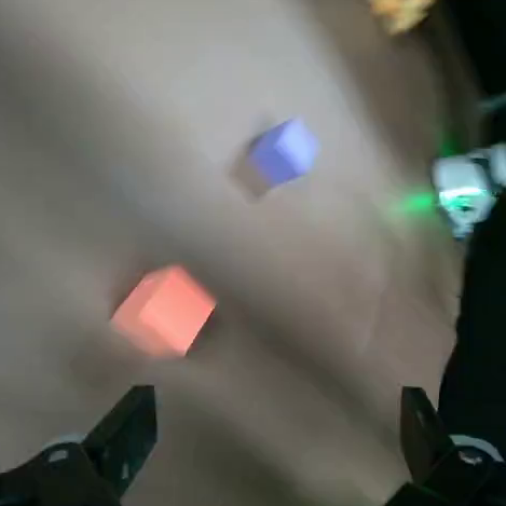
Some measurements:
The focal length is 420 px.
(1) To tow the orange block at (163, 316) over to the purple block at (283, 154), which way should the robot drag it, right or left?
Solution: Right.
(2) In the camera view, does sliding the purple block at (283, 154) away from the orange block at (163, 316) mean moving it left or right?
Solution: Right.
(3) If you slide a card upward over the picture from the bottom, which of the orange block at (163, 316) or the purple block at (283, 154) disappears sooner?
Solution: The orange block.
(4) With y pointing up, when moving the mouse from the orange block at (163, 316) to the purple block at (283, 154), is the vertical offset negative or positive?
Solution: Positive.
